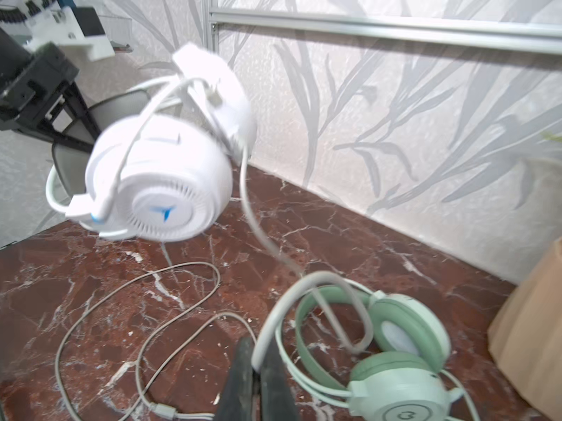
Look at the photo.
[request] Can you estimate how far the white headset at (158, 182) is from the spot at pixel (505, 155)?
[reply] 24.7 in.
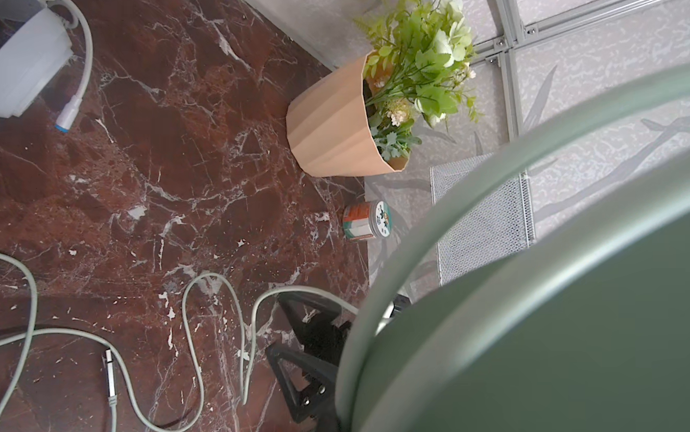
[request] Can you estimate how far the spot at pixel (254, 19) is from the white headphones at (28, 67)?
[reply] 17.0 in.
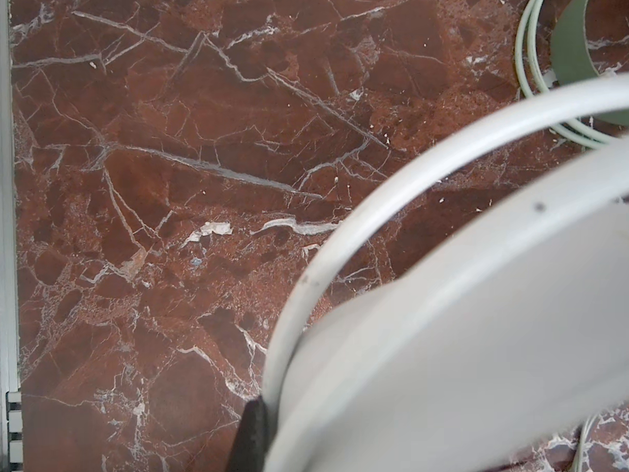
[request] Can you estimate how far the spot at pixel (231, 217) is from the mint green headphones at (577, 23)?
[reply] 13.0 in.
